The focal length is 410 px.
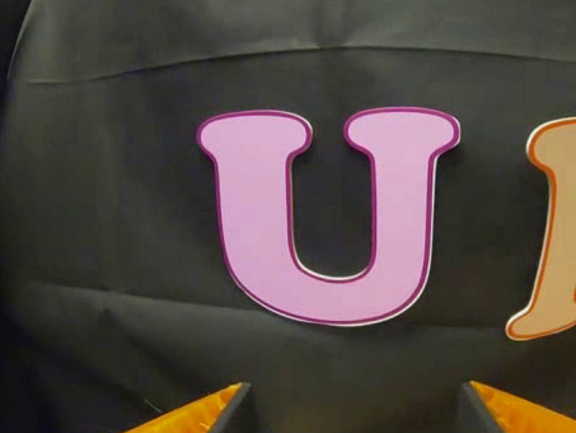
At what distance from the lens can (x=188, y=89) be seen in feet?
1.623

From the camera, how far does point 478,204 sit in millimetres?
415

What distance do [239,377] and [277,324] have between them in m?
0.129

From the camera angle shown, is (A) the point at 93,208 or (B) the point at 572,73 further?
(A) the point at 93,208

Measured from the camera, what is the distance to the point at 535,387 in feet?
1.434

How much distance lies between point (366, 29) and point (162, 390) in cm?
67.4

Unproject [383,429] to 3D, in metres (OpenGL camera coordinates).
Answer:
(0.127, -0.368, -0.519)

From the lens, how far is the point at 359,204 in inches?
18.06

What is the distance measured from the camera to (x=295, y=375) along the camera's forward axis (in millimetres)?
530

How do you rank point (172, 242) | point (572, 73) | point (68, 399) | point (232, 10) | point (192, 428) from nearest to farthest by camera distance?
point (192, 428) < point (572, 73) < point (232, 10) < point (172, 242) < point (68, 399)

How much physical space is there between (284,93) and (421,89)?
0.161 m

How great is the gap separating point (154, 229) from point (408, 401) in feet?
1.460

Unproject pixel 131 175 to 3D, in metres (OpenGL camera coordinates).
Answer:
(-0.224, 0.063, -0.539)

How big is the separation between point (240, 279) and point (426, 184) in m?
0.272

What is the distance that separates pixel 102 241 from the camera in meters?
0.568

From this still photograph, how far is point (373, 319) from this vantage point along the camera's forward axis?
481mm

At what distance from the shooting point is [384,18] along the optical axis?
0.410 metres

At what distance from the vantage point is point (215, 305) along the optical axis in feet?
1.771

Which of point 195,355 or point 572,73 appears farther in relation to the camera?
point 195,355

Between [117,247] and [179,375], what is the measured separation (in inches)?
9.45

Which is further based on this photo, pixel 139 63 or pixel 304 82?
pixel 139 63

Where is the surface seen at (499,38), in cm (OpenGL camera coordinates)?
(23.5, 23.4, -37.5)

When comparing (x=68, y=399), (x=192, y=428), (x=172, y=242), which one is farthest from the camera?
(x=68, y=399)
